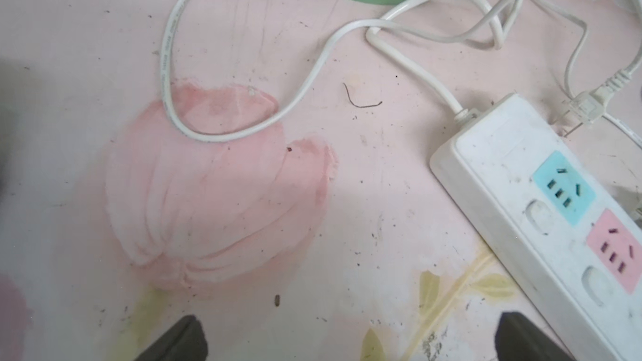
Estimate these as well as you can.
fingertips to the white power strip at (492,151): 13.2 centimetres
